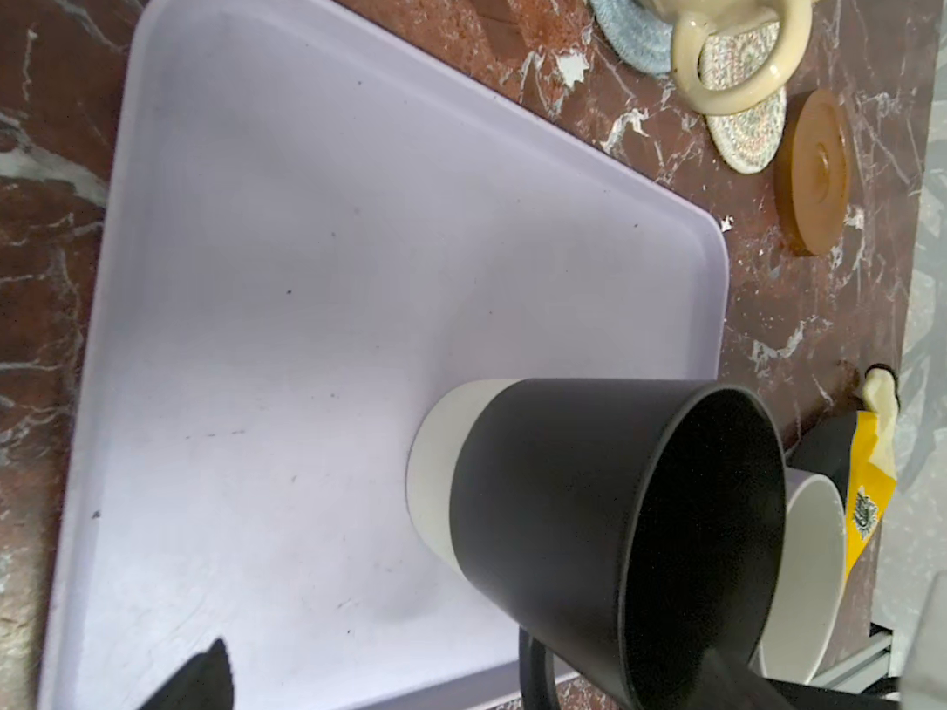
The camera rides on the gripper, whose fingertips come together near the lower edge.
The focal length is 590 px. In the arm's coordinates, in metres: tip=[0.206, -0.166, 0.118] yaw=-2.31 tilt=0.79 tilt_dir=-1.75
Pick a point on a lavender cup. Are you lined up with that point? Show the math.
Lavender cup: pixel (807, 570)
Going straight down, the gripper lands at: (220, 508)
Gap right in the picture ~ 0.243 m
Gap up in the picture ~ -0.062 m
Picture right, in the arm's axes = (cos(yaw), sin(yaw)) = (cos(-2.31), sin(-2.31)) = (-0.674, -0.739)
Picture up, in the arm's axes = (-sin(yaw), cos(yaw)) = (0.739, -0.674)
Move = gap right * picture right + gap up * picture up = 0.243 * (-0.674, -0.739) + (-0.062) * (0.739, -0.674) = (-0.210, -0.138) m
New position = tip + move = (0.206, -0.166) + (-0.210, -0.138) = (-0.004, -0.304) m
Distance to move = sqrt((-0.210)**2 + (-0.138)**2) = 0.251 m
Lined up (within 0.02 m)? 0.251 >= 0.02, so no
